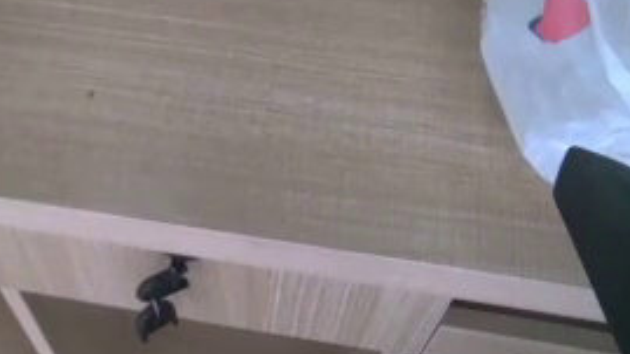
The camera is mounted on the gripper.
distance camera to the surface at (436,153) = 37.1 centimeters.
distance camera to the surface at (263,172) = 35.3 centimeters.
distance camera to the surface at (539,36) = 32.1 centimeters.
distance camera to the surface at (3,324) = 56.7 centimeters.
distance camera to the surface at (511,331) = 42.2 centimeters.
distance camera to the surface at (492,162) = 37.1 centimeters.
